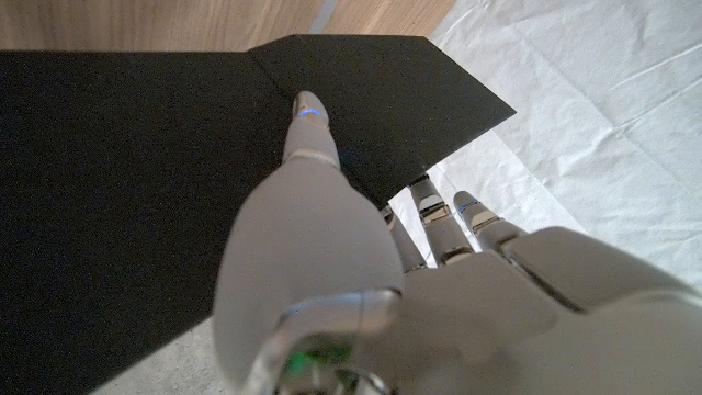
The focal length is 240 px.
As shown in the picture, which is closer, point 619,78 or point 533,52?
point 619,78

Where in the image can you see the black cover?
[133, 198]

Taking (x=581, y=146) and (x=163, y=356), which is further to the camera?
(x=163, y=356)

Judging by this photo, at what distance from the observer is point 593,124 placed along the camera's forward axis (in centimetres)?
37.4

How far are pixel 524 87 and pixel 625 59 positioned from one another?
0.381ft

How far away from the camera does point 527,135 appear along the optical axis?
42.4cm

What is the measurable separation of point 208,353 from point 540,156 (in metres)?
0.92

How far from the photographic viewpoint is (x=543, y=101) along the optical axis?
403mm

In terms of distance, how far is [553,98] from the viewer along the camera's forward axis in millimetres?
395

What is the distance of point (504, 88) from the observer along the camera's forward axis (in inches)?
16.94

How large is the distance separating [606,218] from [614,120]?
0.456ft

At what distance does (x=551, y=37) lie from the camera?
384mm

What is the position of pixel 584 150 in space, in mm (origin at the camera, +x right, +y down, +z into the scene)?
(368, -86, 386)

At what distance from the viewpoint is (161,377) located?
2.199 ft

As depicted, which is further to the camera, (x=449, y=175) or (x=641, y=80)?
(x=449, y=175)

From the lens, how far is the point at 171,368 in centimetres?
68.2

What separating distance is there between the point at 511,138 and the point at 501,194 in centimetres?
9.5

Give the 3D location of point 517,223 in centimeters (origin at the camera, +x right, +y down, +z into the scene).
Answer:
(31.1, 2.4, 45.9)
